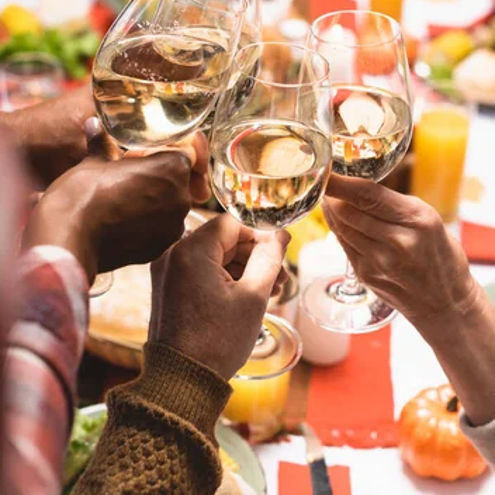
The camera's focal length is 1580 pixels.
3D distance between the clinking wine glass seen at column 272, row 161 and the lit candle seen at column 308, row 328:
30.7 cm.
nearer the camera, the clinking wine glass seen at column 272, row 161 or the glass of orange juice seen at column 265, row 381:
The clinking wine glass.
the small orange pumpkin seen at column 438, row 438 distance from viewpoint:
126.8 cm.
the surface at column 89, row 183 depth from viewpoint:
109.6 cm.
the lit candle seen at column 308, row 328 range from camera:
138.4 cm.
the surface at column 238, row 92 depth from viewpoint:
112.8 cm.
